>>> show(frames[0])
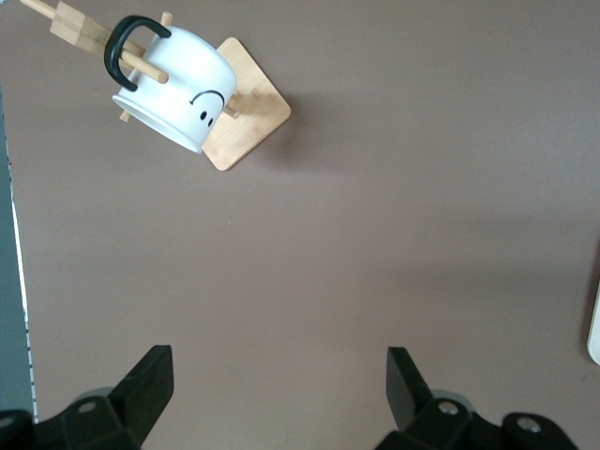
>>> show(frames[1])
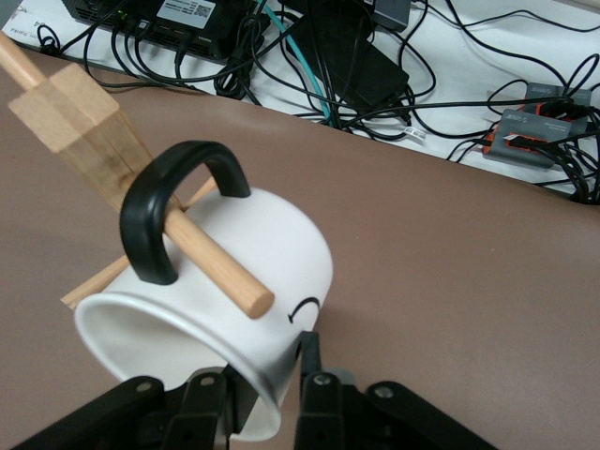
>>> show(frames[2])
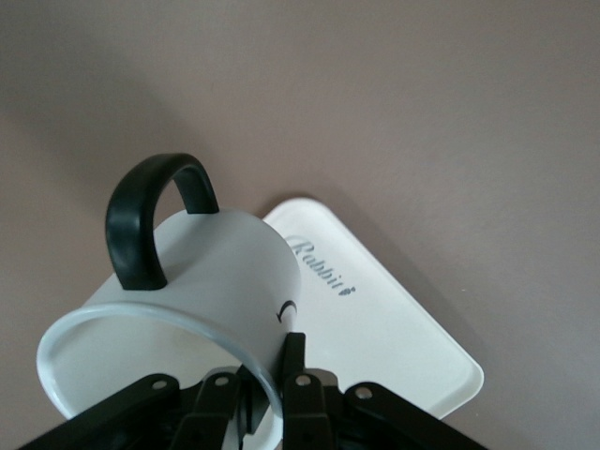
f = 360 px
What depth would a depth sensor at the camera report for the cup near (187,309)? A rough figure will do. 13 centimetres
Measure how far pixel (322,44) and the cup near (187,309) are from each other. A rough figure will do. 24 centimetres
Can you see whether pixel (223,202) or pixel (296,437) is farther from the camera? Pixel (223,202)
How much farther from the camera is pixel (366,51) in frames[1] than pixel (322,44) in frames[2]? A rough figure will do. 25 centimetres
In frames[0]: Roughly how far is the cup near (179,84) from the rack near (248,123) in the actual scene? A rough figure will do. 28 centimetres
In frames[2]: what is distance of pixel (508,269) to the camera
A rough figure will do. 36 centimetres
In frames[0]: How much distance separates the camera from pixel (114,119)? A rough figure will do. 66 centimetres
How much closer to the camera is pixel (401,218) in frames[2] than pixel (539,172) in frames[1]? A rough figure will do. 18 centimetres
